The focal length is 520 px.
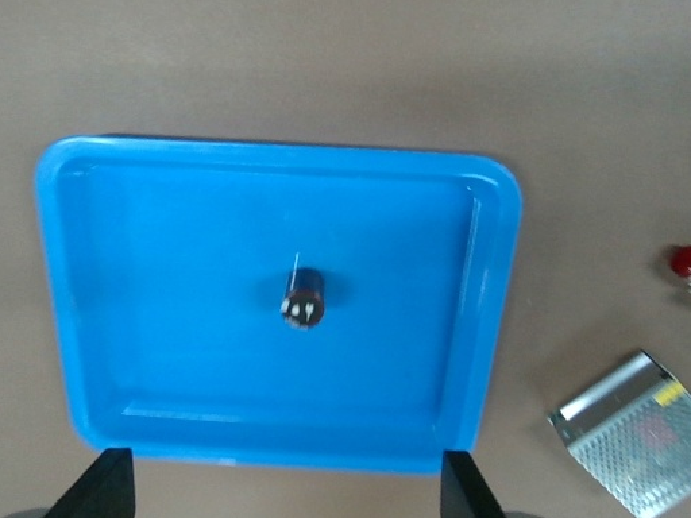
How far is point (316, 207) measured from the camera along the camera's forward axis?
1.272 feet

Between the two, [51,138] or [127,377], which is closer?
[51,138]

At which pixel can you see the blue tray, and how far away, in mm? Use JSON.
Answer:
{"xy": [490, 302], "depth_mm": 390}

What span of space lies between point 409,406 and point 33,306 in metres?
0.323

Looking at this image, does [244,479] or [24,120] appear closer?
[24,120]

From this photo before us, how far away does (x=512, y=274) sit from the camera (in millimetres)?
413

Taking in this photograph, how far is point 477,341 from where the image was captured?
0.400m

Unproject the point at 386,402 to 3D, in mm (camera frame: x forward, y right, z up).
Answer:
(448, 35, -124)

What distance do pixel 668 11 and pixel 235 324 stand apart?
372 mm

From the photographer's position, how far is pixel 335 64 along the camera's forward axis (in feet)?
1.171

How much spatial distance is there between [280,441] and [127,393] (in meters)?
0.138

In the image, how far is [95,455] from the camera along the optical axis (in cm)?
45.7

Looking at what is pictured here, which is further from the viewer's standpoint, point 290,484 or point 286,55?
point 290,484

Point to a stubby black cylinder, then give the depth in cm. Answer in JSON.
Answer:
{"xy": [305, 300], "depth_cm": 36.2}

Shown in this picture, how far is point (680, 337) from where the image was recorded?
0.436 metres

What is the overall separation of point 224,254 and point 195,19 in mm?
163

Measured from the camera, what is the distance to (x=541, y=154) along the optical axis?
382 mm

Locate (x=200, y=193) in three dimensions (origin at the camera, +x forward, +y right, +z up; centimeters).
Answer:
(38.1, -10.7, 4.8)

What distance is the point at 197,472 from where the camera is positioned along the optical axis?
0.467 metres
